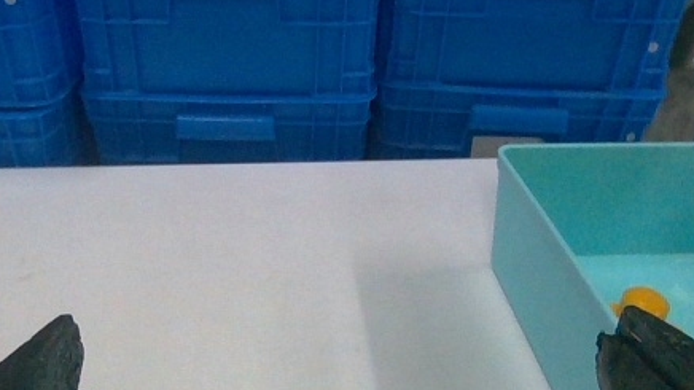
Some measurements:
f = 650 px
Does the end effector need a leftward or rightward shift to align with the blue box at column 537, row 244?
right
What is the forward (approach-axis) distance from the jaw tips to the blue box at column 537, row 244? (in millimeters) Number only.
248
